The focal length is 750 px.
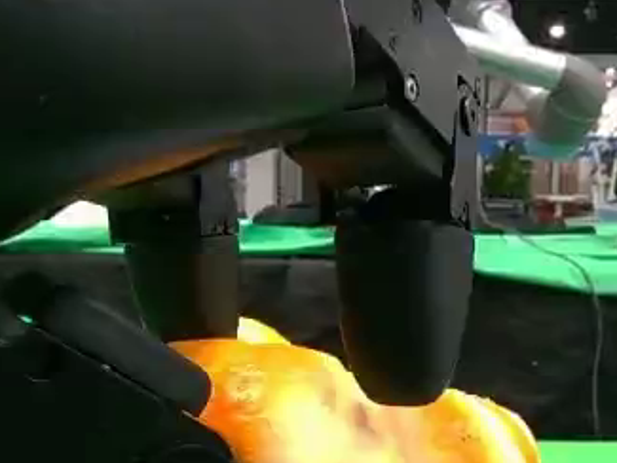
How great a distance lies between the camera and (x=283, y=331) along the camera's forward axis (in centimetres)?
90.4

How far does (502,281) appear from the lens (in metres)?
0.84

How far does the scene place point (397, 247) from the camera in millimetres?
132

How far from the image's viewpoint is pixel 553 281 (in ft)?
2.72

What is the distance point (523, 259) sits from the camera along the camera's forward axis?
2.865 ft

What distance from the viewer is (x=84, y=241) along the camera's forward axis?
97.3 centimetres

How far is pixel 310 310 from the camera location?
0.89 meters

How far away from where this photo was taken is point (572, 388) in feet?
2.72

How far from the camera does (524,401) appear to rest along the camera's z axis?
2.764 feet
